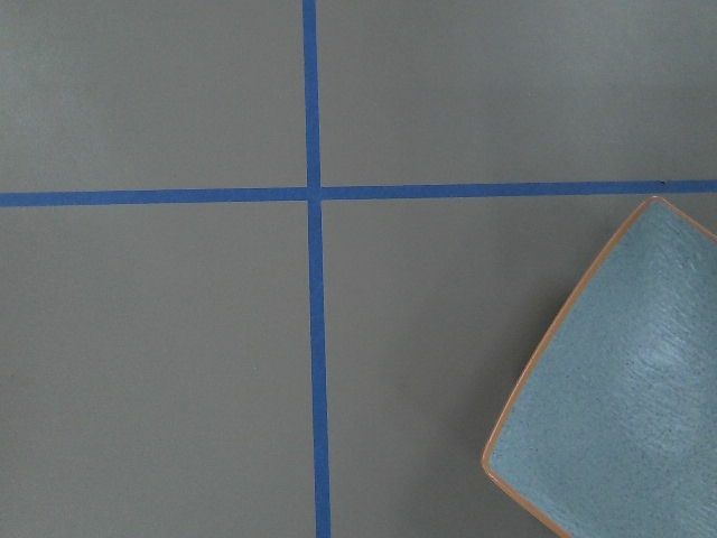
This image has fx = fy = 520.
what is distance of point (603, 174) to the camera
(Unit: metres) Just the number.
0.398

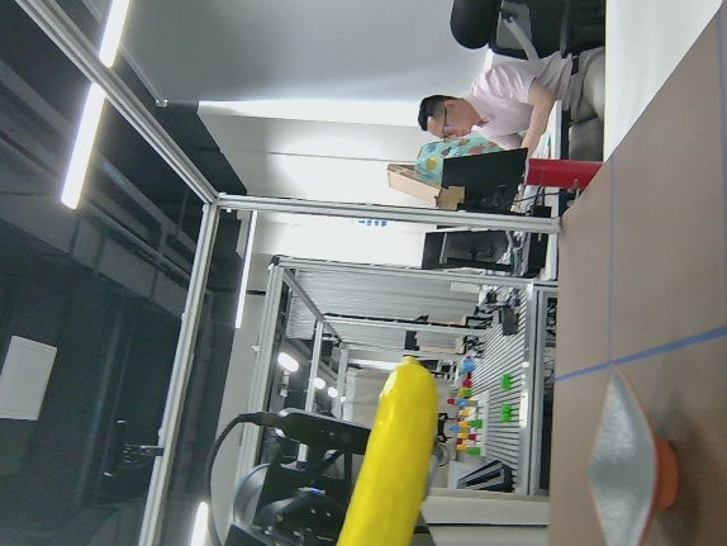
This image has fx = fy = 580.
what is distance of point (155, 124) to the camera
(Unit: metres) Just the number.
1.171

